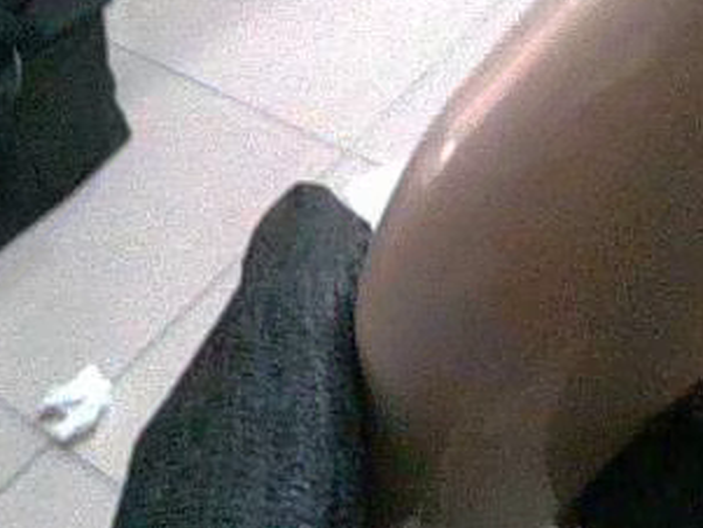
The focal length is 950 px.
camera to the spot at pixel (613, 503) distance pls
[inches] About 2.7 in.
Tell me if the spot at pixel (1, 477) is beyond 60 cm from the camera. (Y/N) Y
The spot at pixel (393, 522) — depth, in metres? 0.079 m or so.
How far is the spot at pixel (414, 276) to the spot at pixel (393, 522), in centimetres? ~2.5 cm
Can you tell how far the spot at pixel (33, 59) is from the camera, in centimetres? About 100.2 cm from the camera.
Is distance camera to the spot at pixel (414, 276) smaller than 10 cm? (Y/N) Y
